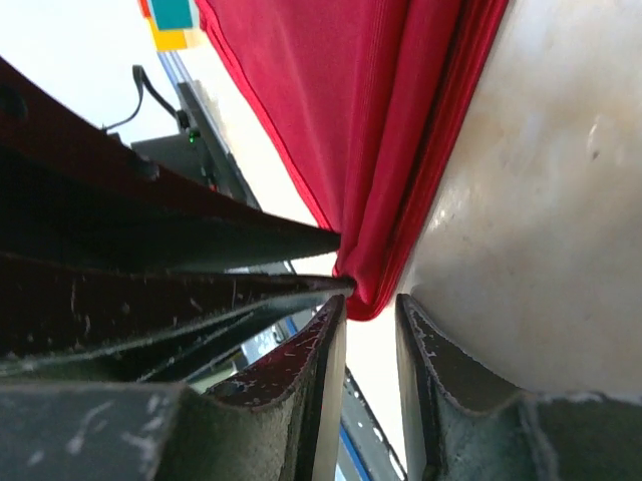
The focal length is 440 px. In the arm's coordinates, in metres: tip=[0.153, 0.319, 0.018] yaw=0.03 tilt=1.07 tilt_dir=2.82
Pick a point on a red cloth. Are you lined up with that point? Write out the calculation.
Red cloth: at (334, 100)
Going straight down, the gripper lands at: (386, 297)
Gap right in the image ~ -0.033 m
Gap up in the image ~ 0.060 m
Image right, in the arm's axes = (cos(yaw), sin(yaw)) = (cos(0.03), sin(0.03)) = (1.000, 0.030)
Image up, in the arm's axes = (-sin(yaw), cos(yaw)) = (-0.030, 1.000)
Move = gap right * image right + gap up * image up = -0.033 * (1.000, 0.030) + 0.060 * (-0.030, 1.000) = (-0.035, 0.059) m
Goal = tip + move = (0.153, 0.319) + (-0.035, 0.059) = (0.118, 0.378) m
Distance to move = sqrt((-0.035)**2 + 0.059**2) = 0.069 m
Lined up (within 0.02 m)? 0.069 >= 0.02, so no
